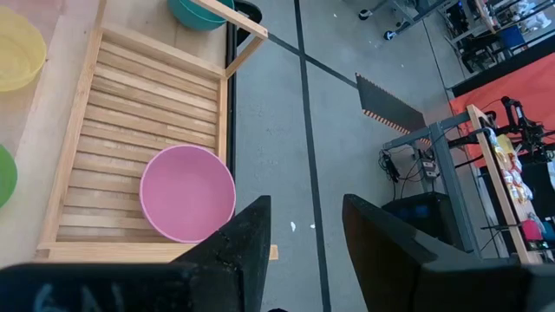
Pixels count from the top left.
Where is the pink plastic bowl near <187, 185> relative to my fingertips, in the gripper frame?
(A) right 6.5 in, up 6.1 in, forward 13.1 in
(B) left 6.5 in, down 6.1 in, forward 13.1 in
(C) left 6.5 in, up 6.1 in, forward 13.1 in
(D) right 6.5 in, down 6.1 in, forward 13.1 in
(B)
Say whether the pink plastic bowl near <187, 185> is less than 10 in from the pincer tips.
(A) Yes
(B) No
(B)
